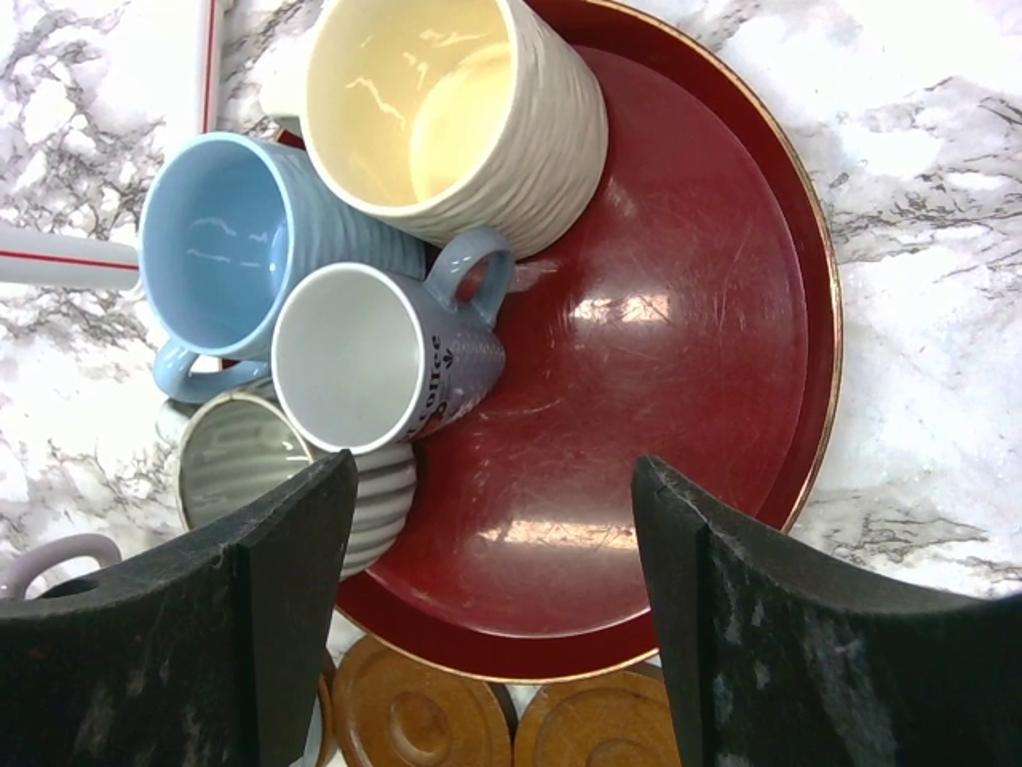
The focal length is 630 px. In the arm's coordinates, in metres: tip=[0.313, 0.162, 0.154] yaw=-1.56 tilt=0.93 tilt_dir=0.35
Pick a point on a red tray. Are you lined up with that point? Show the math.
Red tray: at (673, 331)
Going straight down, the gripper lands at: (635, 428)
Offset right in the image ≈ 0.016 m
Offset up in the image ≈ 0.041 m
Image right, in the arm's axes = (cos(yaw), sin(yaw)) = (cos(-1.56), sin(-1.56)) = (0.011, -1.000)
Image up, in the arm's axes = (-sin(yaw), cos(yaw)) = (1.000, 0.011)
Move = offset right × image right + offset up × image up = 0.016 × (0.011, -1.000) + 0.041 × (1.000, 0.011) = (0.041, -0.016) m
Target = tip + move = (0.313, 0.162) + (0.041, -0.016) = (0.354, 0.146) m
Length of the move = √(0.041² + (-0.016)²) = 0.044 m
Lined up (within 0.02 m)? 0.044 ≥ 0.02, so no
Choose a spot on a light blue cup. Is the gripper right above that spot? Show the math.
Light blue cup: at (243, 219)
Going straight down, the gripper lands at: (635, 428)
Offset right in the image ≈ -0.175 m
Offset up in the image ≈ 0.101 m
Image right, in the arm's axes = (cos(yaw), sin(yaw)) = (cos(-1.56), sin(-1.56)) = (0.011, -1.000)
Image up, in the arm's axes = (-sin(yaw), cos(yaw)) = (1.000, 0.011)
Move = offset right × image right + offset up × image up = -0.175 × (0.011, -1.000) + 0.101 × (1.000, 0.011) = (0.099, 0.176) m
Target = tip + move = (0.313, 0.162) + (0.099, 0.176) = (0.412, 0.338) m
Length of the move = √(0.099² + 0.176²) = 0.202 m
Lined up (within 0.02 m)? 0.202 ≥ 0.02, so no
